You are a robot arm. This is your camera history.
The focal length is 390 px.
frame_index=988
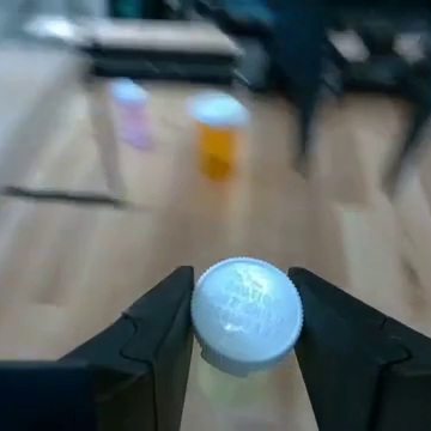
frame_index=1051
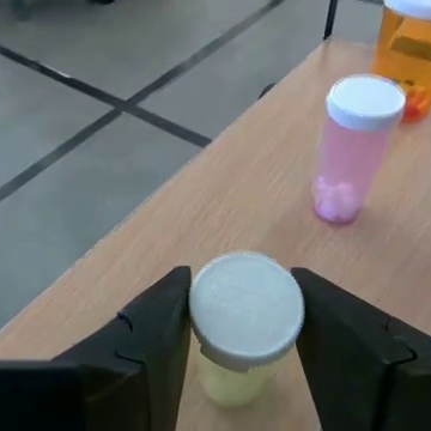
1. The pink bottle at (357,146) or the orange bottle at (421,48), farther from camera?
the orange bottle
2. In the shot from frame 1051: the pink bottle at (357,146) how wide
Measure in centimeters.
2.6 cm
